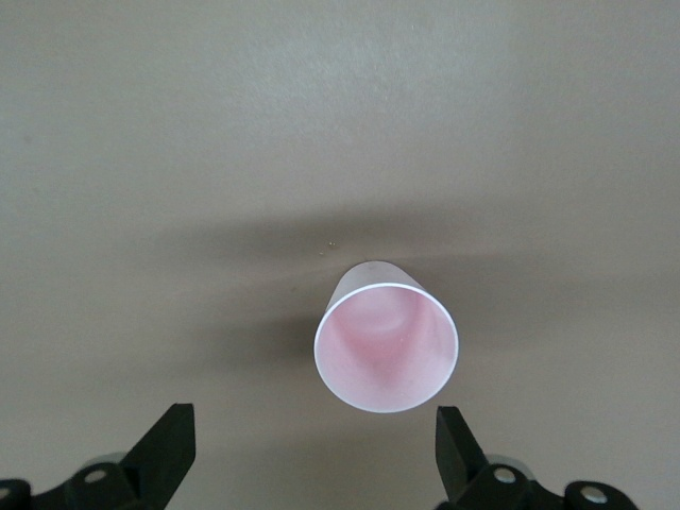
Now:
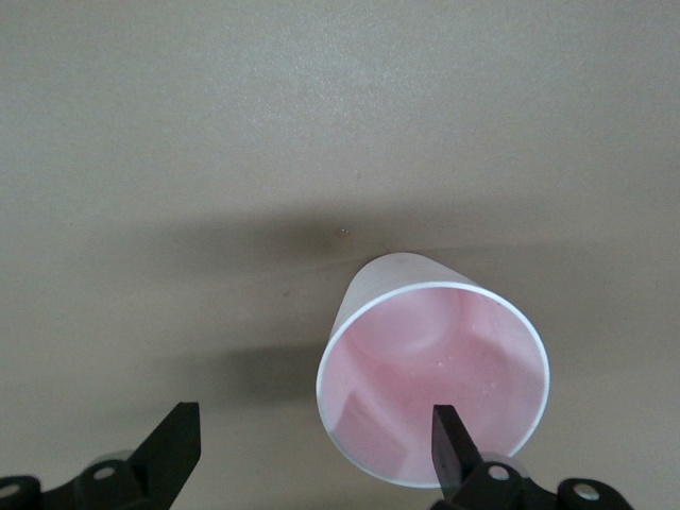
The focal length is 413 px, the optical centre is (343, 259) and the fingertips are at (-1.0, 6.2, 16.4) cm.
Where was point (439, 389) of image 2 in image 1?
[399, 356]
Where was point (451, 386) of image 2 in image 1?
[407, 354]
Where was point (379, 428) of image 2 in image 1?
[356, 379]
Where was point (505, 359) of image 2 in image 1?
[439, 338]
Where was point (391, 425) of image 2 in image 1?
[365, 378]
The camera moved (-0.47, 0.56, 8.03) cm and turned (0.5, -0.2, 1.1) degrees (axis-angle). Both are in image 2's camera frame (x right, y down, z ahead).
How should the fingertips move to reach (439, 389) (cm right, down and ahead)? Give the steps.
Match in image 1: (399, 356)
Lens distortion: small
Corrected for the turn = (399, 356) rotated by (-0.5, 0.2, -1.1) degrees = (402, 359)
Shift in x = 402 - 439 = -37 px
Pixels from centre = 402 - 343 = 59 px
Depth = (focal length · move right - pixels from centre · move ahead) / shift = (413 · (-0.47) - 59 · 8.03) / (-37) = (-194.11 - 473.77) / (-37) = -667.88 / (-37) = 18.1 cm
Right of the camera = (x - centre x) · depth / focal length = (439 - 343) · 18.1 / 413 = 4.2 cm
Down from the camera = (y - centre y) · depth / focal length = (389 - 259) · 18.1 / 413 = 5.7 cm
Offset = (right, down, depth) - fingertips = (4.2, 5.7, 18.1) - (-1.0, 6.2, 16.4) = (5.2, -0.5, 1.7) cm
Between the fingers? no
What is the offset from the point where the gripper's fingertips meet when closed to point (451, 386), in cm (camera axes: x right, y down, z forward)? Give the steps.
Match in image 1: (407, 354)
Lens distortion: small
Corrected for the turn = (407, 354) rotated by (-0.5, 0.2, -1.1) degrees = (410, 357)
Shift in x = 410 - 451 = -41 px
Pixels from centre = 410 - 343 = 67 px
Depth = (focal length · move right - pixels from centre · move ahead) / shift = (413 · (-0.47) - 67 · 8.03) / (-41) = (-194.11 - 538.01) / (-41) = -732.12 / (-41) = 17.9 cm
Right of the camera = (x - centre x) · depth / focal length = (451 - 343) · 17.9 / 413 = 4.7 cm
Down from the camera = (y - centre y) · depth / focal length = (386 - 259) · 17.9 / 413 = 5.5 cm
Offset = (right, down, depth) - fingertips = (4.7, 5.5, 17.9) - (-1.0, 6.2, 16.4) = (5.7, -0.7, 1.5) cm
Between the fingers? no
